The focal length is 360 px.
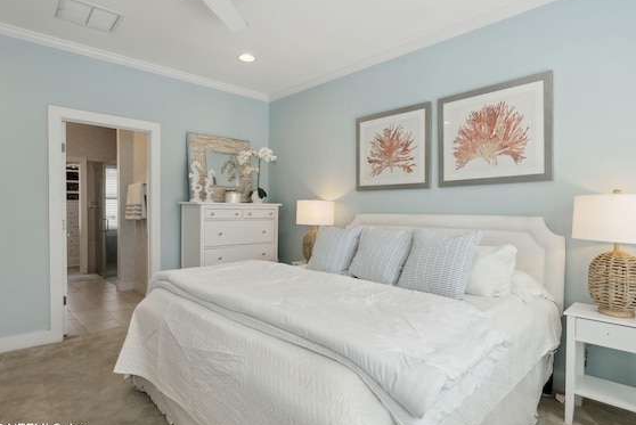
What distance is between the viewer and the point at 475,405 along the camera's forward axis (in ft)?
4.55

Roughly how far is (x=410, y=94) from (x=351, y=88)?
0.75 meters

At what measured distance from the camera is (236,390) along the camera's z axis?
4.55 ft

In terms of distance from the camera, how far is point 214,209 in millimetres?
3744

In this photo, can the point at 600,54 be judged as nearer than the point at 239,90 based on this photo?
Yes

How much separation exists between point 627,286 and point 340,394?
5.62 feet

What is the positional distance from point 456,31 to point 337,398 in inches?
112

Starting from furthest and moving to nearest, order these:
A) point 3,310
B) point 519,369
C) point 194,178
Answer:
point 194,178
point 3,310
point 519,369

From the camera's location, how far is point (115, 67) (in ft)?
11.5

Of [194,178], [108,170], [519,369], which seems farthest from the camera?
[108,170]

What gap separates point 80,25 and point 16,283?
218 cm

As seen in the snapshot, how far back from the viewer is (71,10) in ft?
8.78

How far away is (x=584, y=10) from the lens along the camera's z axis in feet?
7.29

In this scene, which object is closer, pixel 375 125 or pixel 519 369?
pixel 519 369

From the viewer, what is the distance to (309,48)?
325 centimetres

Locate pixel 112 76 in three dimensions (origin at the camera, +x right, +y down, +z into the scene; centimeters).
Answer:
(-198, -131, 350)

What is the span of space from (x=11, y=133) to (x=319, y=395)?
11.1 ft

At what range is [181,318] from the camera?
6.20 ft

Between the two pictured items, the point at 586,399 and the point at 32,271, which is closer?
the point at 586,399

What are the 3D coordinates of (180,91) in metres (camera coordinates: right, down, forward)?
(-1.50, -1.33, 3.96)

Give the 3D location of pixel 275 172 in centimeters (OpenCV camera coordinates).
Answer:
(-55, -52, 468)

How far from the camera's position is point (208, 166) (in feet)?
13.6

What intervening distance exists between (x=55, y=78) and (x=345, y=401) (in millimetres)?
3650
